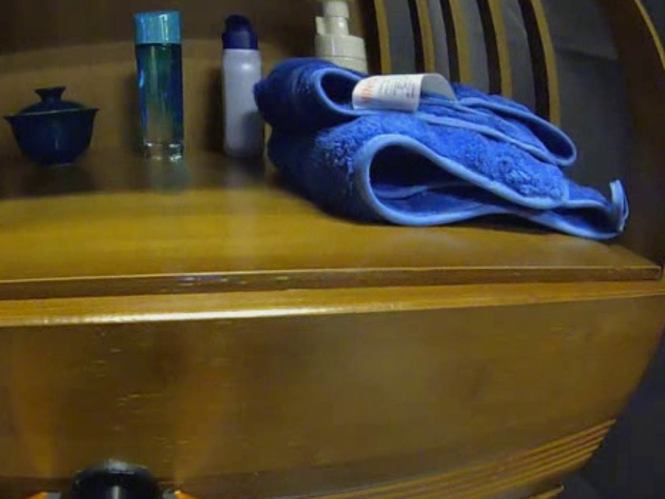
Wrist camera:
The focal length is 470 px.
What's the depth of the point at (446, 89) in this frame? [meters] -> Around 0.214 m.
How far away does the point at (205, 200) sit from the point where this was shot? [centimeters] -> It's about 19.7 cm away.
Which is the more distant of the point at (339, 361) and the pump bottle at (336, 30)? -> The pump bottle at (336, 30), it's more distant.
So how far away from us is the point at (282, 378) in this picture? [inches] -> Its depth is about 4.6 in.
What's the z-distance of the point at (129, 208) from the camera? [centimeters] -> That's 17.7 cm.
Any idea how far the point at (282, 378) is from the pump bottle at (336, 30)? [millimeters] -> Roughly 376 mm.
